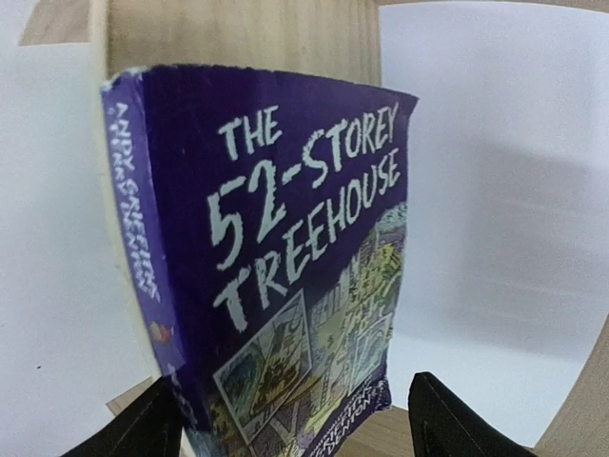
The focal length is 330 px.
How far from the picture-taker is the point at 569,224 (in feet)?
0.948

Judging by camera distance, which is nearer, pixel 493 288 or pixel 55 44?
pixel 55 44

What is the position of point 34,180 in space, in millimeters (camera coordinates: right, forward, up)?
(-223, 213, 41)

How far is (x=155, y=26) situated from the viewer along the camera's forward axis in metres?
0.082

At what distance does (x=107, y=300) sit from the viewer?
291 mm

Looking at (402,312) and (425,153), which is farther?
(402,312)

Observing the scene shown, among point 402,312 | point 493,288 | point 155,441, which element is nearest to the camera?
point 155,441

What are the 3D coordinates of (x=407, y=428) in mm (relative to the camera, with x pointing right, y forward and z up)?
(109, 272, -199)

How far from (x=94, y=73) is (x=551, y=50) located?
406 mm

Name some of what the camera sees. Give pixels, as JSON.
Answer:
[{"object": "purple book", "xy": [276, 257]}]

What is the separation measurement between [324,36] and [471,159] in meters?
0.267

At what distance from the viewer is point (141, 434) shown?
0.065m

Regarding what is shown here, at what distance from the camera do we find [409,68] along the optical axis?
13.72 inches

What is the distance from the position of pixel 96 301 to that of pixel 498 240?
1.494ft

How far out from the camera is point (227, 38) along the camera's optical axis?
0.106 m

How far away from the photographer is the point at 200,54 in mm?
98

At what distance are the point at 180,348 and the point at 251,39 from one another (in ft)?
0.373

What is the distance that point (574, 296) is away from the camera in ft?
0.989
